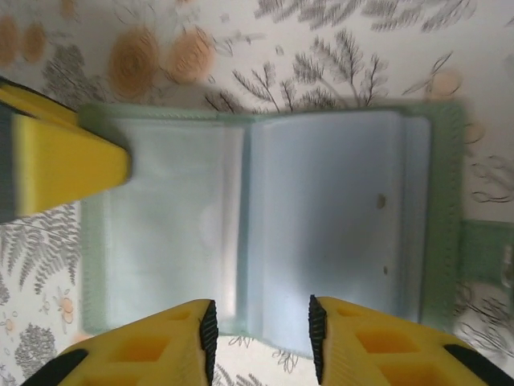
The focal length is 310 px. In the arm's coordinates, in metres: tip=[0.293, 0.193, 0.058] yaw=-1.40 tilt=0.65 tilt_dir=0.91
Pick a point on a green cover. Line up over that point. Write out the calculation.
Green cover: at (446, 117)
Where the gripper would land: (305, 281)
Gap right in the picture ≈ 0.053 m
Gap up in the picture ≈ 0.062 m
Picture right, in the arm's axes = (cos(yaw), sin(yaw)) = (cos(-1.40), sin(-1.40)) = (0.170, -0.985)
Picture up, in the arm's axes = (-sin(yaw), cos(yaw)) = (0.985, 0.170)
Move = gap right × picture right + gap up × picture up = 0.053 × (0.170, -0.985) + 0.062 × (0.985, 0.170) = (0.070, -0.042) m
New position = tip + move = (0.293, 0.193) + (0.070, -0.042) = (0.363, 0.151) m
Distance to move = √(0.070² + (-0.042)²) = 0.082 m
Lined up before moving (within 0.02 m)? 0.082 ≥ 0.02, so no
